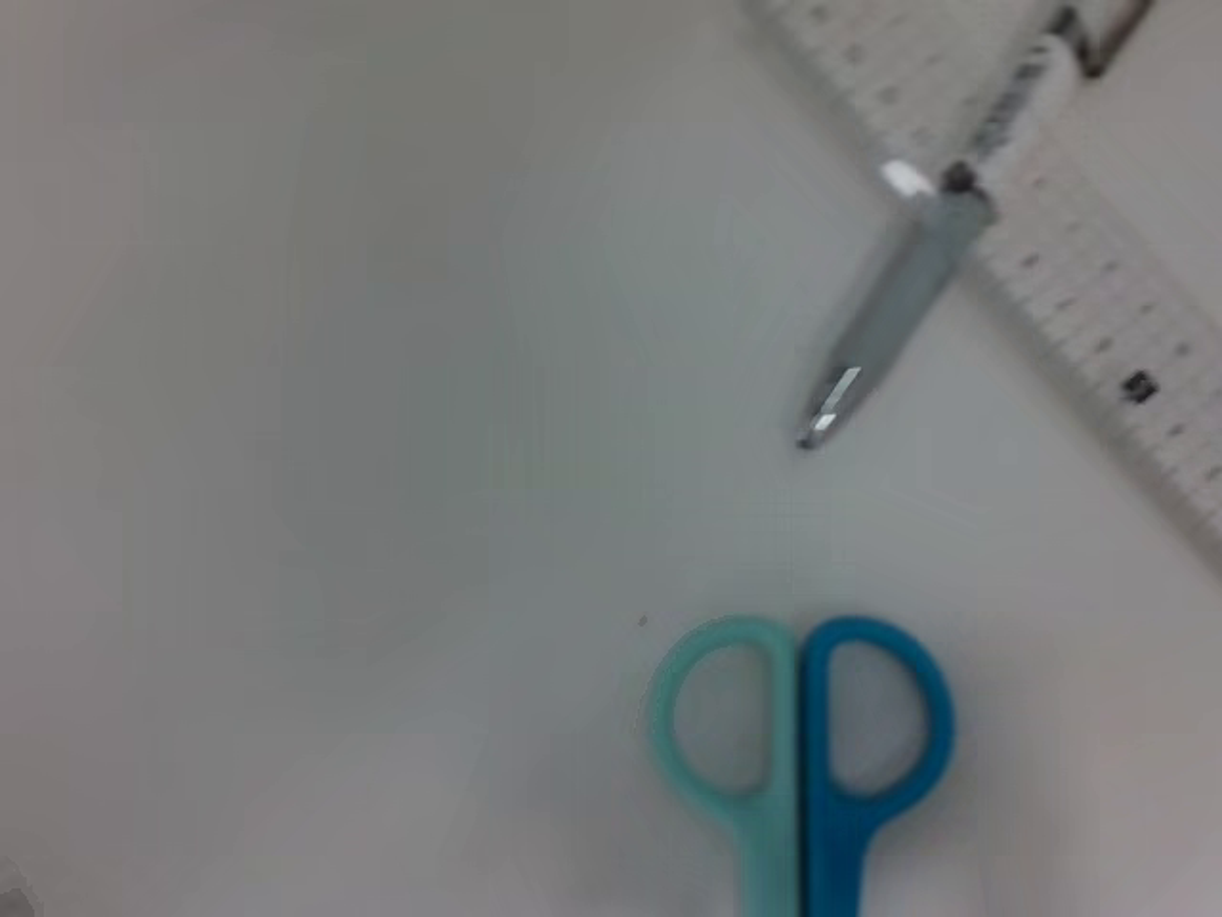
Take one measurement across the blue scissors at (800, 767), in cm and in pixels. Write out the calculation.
Actual size ≈ 4.9 cm
Edges: (661, 767), (944, 767)
Apparent size = 944 - 661 = 283 px
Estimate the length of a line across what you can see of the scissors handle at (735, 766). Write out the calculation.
Actual size ≈ 2.4 cm
Edges: (661, 767), (797, 766)
Apparent size = sqrt((797 - 661)^2 + (767 - 766)^2) = 136 px
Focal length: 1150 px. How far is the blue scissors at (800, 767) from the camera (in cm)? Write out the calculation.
Distance = focal length * actual size / apparent size = 1150 * 4.9 / 283 = 19.9 cm
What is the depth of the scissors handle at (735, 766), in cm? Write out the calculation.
Distance = focal length * actual size / apparent size = 1150 * 2.4 / 136 = 20.3 cm
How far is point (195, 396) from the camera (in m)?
0.223
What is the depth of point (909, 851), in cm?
20.1
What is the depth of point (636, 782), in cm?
20.5
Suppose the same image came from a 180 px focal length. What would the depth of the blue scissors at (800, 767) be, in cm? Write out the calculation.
Distance = focal length * actual size / apparent size = 180 * 4.9 / 283 = 3.1 cm
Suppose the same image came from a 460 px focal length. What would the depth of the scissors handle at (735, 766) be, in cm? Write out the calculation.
Distance = focal length * actual size / apparent size = 460 * 2.4 / 136 = 8.1 cm
